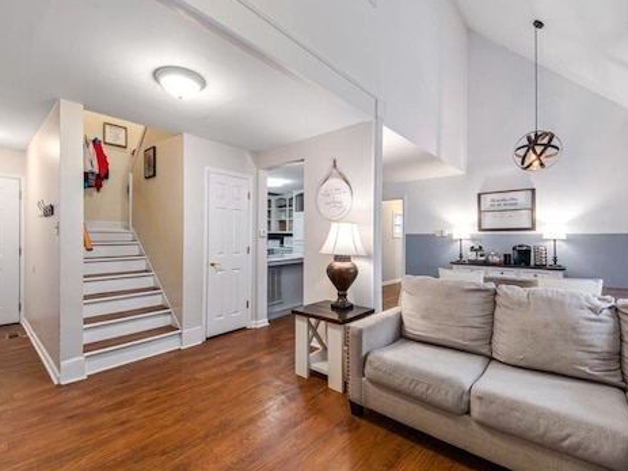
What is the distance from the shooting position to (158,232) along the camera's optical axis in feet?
12.4

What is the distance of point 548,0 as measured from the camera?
351 cm

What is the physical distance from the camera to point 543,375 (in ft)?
5.91

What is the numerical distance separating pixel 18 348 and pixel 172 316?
5.19 ft

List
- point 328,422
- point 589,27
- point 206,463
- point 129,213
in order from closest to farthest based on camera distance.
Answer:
point 206,463 < point 328,422 < point 589,27 < point 129,213

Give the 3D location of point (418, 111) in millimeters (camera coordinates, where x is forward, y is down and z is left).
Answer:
(3916, -1507, -1255)

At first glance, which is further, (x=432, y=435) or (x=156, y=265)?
(x=156, y=265)

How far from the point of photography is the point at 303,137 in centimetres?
342

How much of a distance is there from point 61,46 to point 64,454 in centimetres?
234

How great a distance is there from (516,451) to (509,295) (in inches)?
35.3

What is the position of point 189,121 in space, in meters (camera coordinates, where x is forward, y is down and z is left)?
(2.97, -1.10, 1.23)

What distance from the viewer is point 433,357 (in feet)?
6.49

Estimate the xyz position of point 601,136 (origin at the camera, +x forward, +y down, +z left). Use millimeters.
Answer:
(4547, -1357, -3926)

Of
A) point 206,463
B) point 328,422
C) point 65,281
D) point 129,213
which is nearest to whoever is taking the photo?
point 206,463

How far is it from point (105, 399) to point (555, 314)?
304cm

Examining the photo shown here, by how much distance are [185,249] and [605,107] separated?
5804 mm

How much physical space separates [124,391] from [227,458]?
120 centimetres

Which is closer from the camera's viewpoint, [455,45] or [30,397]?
[30,397]

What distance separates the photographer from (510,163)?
16.9ft

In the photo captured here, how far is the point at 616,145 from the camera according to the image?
4.46 metres

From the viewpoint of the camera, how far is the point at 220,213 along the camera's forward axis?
362 centimetres

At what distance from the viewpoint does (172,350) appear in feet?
10.4

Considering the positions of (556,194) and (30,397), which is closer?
(30,397)
